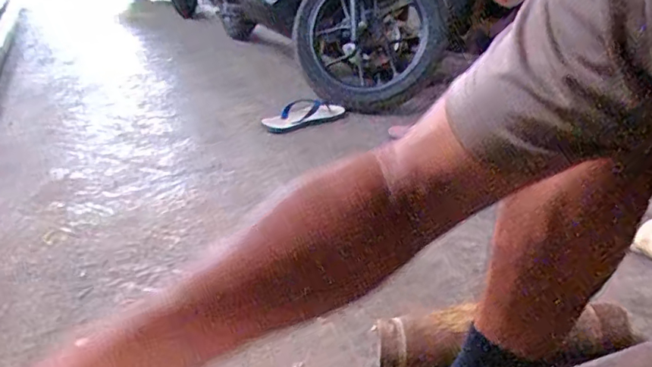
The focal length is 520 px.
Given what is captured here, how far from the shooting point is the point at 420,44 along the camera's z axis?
5.470ft

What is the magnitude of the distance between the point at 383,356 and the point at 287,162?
859 millimetres

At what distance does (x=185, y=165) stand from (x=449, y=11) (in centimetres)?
102.4

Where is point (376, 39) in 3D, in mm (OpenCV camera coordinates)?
(152, -435, 1570)

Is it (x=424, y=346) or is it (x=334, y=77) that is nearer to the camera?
(x=424, y=346)

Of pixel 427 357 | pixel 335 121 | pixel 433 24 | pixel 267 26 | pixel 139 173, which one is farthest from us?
pixel 267 26

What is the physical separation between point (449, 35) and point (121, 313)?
1389 mm

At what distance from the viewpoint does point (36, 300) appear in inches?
34.21

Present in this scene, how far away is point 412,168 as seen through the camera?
0.349 meters

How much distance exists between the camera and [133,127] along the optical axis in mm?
1338

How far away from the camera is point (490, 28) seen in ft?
6.197

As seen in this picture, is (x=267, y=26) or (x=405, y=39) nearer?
(x=405, y=39)

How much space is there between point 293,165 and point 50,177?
62.1 cm

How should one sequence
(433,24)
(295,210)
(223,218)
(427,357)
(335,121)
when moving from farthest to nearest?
(433,24) > (335,121) > (223,218) > (427,357) > (295,210)

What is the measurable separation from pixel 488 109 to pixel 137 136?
1.193 metres

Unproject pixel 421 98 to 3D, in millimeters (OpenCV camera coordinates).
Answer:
(313, -278, 1700)

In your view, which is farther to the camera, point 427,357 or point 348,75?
point 348,75

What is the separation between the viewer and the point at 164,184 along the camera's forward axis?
1203mm

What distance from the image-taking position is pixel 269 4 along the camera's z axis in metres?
1.822

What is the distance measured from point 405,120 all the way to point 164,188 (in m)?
0.836

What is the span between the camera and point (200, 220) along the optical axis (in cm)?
108.8

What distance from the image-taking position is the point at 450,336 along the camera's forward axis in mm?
684

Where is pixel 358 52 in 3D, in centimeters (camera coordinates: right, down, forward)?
(10.0, -39.5, 157.5)
